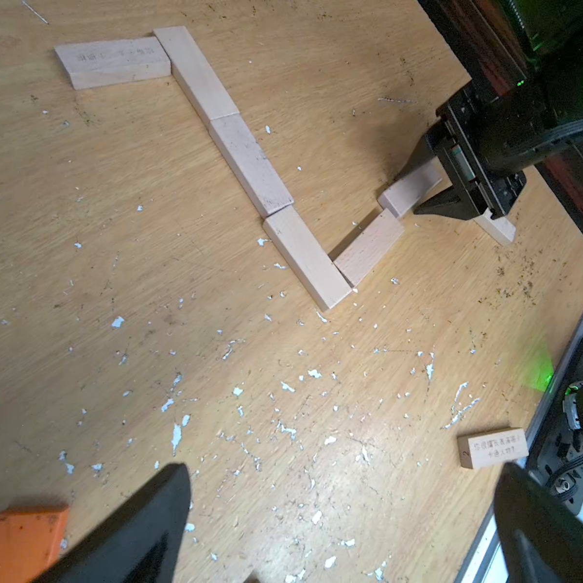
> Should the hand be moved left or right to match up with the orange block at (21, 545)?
left
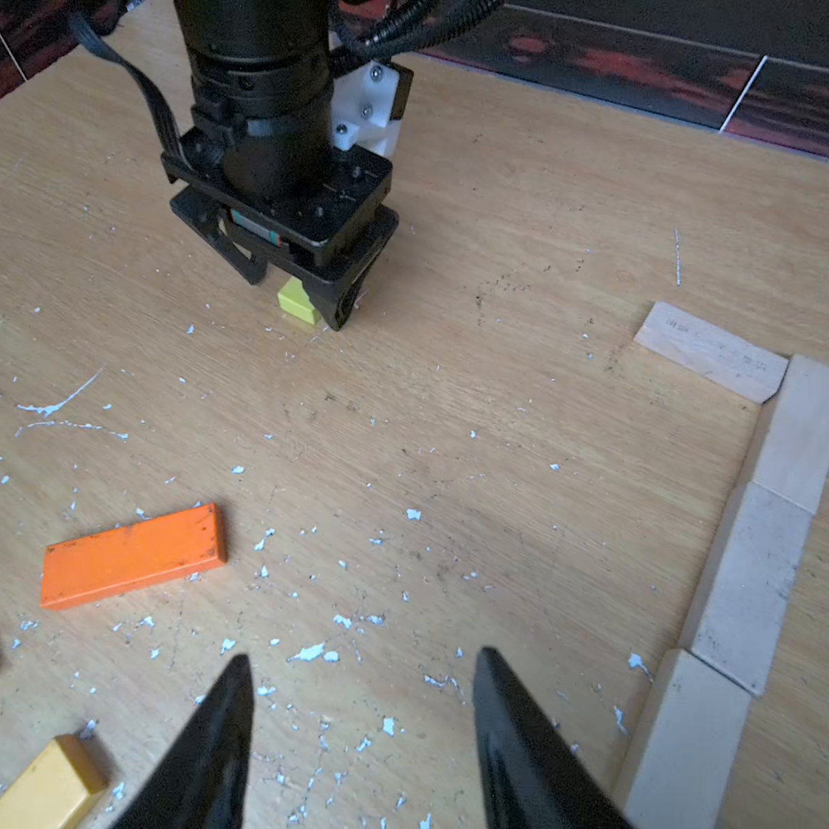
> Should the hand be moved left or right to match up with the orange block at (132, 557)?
left
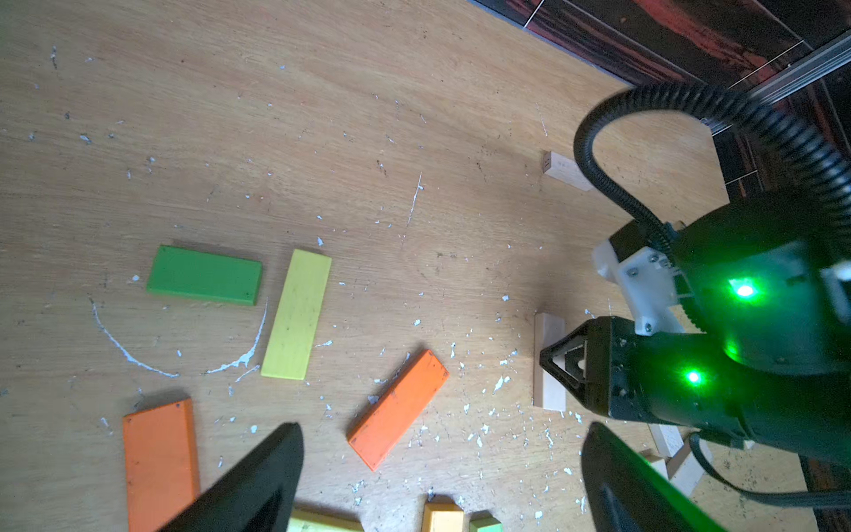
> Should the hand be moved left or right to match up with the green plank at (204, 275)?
left
